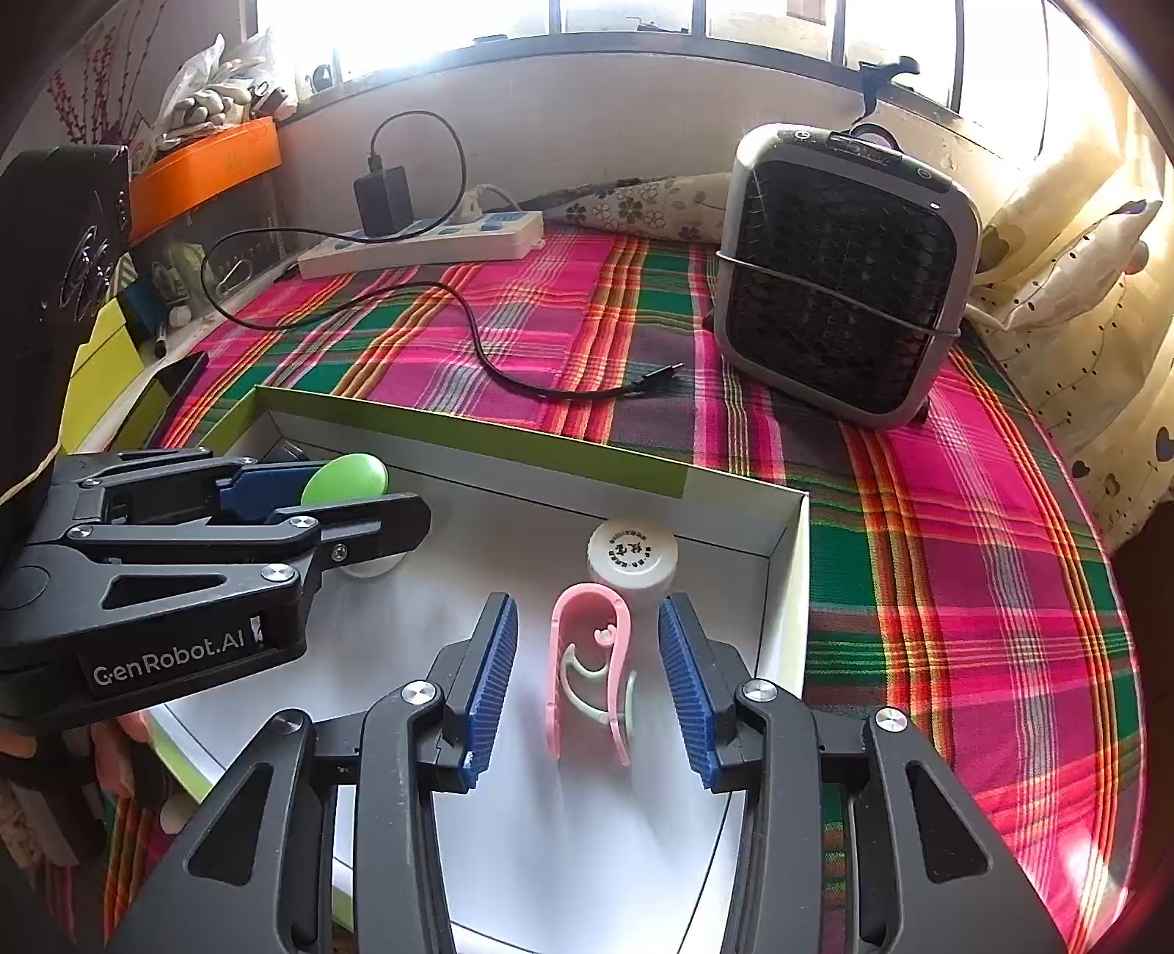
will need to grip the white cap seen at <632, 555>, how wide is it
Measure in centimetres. 2.7
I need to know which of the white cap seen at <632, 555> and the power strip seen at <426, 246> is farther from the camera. power strip
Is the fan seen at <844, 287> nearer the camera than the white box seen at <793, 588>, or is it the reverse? white box
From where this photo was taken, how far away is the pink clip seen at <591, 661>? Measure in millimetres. 115
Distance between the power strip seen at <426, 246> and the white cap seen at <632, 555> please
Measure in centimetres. 34.6
